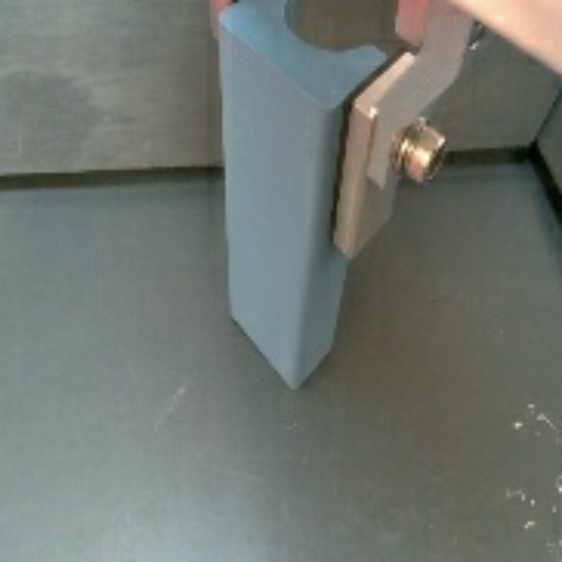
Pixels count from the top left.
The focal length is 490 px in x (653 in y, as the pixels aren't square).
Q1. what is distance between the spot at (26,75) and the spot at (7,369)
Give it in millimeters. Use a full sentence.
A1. The spot at (26,75) and the spot at (7,369) are 107 millimeters apart.

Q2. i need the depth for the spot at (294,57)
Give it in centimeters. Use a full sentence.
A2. Seen from the camera, the spot at (294,57) lies at a depth of 11.4 centimeters.

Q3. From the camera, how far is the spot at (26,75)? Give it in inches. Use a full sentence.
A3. From where the picture was taken, the spot at (26,75) is about 8.9 inches away.

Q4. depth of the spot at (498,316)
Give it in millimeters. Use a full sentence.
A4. The spot at (498,316) appears at a camera distance of 203 millimeters.

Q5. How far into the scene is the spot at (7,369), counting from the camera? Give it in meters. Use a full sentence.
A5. Looking through the camera, the spot at (7,369) is about 0.189 meters away.

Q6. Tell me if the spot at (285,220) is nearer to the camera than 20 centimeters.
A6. yes

